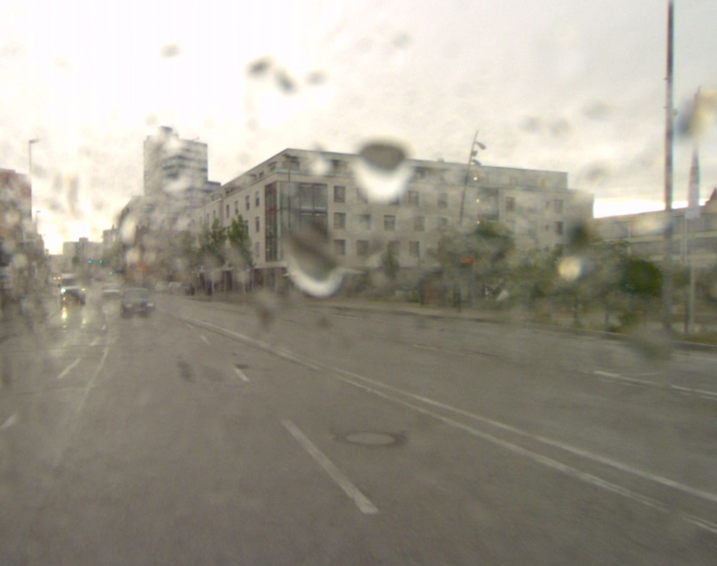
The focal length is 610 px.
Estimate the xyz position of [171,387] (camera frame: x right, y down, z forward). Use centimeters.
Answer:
(-313, 177, 980)

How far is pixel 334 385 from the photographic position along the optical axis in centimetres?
1050

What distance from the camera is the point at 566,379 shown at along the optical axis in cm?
1175

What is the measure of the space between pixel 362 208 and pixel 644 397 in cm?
6493

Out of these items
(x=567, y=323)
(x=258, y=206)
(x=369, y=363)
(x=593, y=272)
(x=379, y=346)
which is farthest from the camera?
(x=258, y=206)

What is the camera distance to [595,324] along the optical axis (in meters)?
20.2

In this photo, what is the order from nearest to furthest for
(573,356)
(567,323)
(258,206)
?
(573,356) < (567,323) < (258,206)

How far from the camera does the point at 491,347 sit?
1601cm

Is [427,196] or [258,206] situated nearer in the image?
[258,206]

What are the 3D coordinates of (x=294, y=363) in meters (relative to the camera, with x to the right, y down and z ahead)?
(-1.45, 1.69, 13.11)

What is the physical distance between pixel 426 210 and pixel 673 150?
6346cm

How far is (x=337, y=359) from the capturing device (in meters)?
13.9

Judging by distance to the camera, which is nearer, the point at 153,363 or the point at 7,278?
the point at 153,363

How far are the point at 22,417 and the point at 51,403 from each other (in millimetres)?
1031

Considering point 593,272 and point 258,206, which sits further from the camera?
point 258,206

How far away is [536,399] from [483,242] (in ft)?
117

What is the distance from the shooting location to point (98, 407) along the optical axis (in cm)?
792

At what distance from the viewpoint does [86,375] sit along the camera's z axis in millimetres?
10652

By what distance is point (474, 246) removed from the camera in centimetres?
4469

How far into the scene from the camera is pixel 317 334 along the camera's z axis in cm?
1955

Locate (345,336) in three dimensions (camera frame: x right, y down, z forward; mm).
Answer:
(-587, 1585, 18907)

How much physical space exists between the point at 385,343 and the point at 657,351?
571 cm

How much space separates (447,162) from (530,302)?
1893 inches
